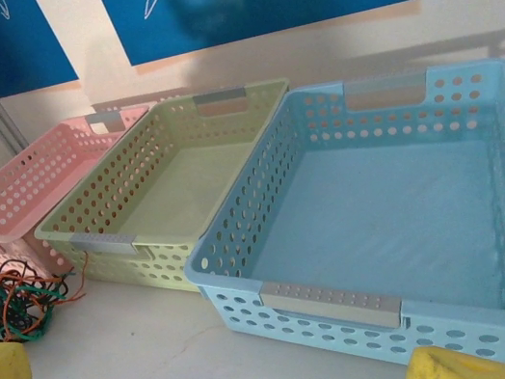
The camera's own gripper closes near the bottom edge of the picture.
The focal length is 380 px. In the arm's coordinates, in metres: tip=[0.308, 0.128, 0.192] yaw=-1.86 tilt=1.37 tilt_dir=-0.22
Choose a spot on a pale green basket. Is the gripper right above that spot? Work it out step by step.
Pale green basket: pixel (138, 213)
Going straight down, the gripper lands: below the image
Error right in the image ≈ -0.167 m
Error up in the image ≈ 0.351 m
Image right, in the arm's axes = (cos(yaw), sin(yaw)) = (cos(-1.86), sin(-1.86)) = (-0.285, -0.958)
Image up, in the arm's axes = (-sin(yaw), cos(yaw)) = (0.958, -0.285)
Move = error right × image right + error up × image up = -0.167 × (-0.285, -0.958) + 0.351 × (0.958, -0.285) = (0.384, 0.060) m
Goal = tip + move = (0.308, 0.128) + (0.384, 0.060) = (0.692, 0.188) m
Length of the move = √(0.384² + 0.060²) = 0.389 m
Lined up (within 0.02 m)? 0.389 ≥ 0.02, so no
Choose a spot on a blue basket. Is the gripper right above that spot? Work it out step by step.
Blue basket: pixel (364, 234)
Going straight down, the gripper lands: below the image
Error right in the image ≈ 0.085 m
Error up in the image ≈ 0.216 m
Image right, in the arm's axes = (cos(yaw), sin(yaw)) = (cos(-1.86), sin(-1.86)) = (-0.285, -0.958)
Image up, in the arm's axes = (-sin(yaw), cos(yaw)) = (0.958, -0.285)
Move = error right × image right + error up × image up = 0.085 × (-0.285, -0.958) + 0.216 × (0.958, -0.285) = (0.183, -0.143) m
Goal = tip + move = (0.308, 0.128) + (0.183, -0.143) = (0.491, -0.015) m
Length of the move = √(0.183² + (-0.143)²) = 0.232 m
Lined up (within 0.02 m)? 0.232 ≥ 0.02, so no
